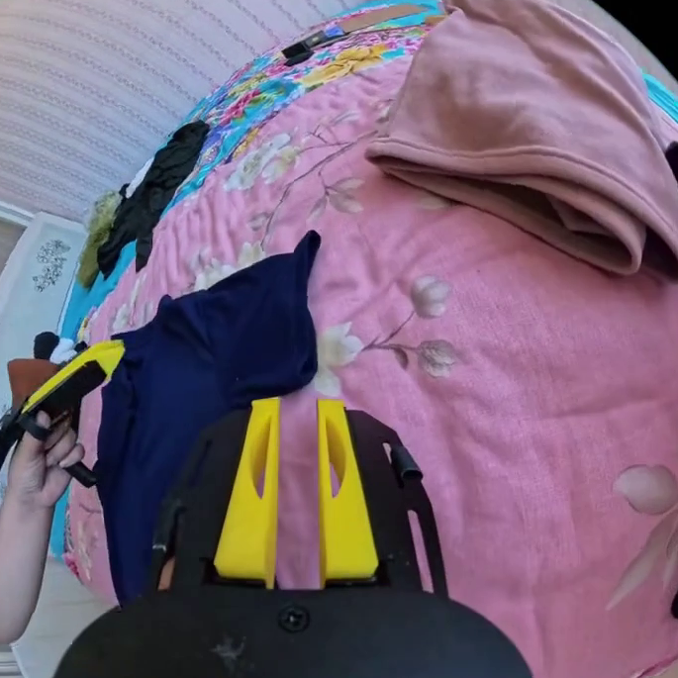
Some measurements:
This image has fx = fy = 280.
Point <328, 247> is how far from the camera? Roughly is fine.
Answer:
23 cm
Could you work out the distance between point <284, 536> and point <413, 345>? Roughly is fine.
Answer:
15 cm
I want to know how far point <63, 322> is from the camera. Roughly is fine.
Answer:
90 cm
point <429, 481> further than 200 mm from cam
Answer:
no
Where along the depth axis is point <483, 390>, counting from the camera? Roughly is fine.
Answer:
13 cm
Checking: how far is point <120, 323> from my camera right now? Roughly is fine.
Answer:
44 cm
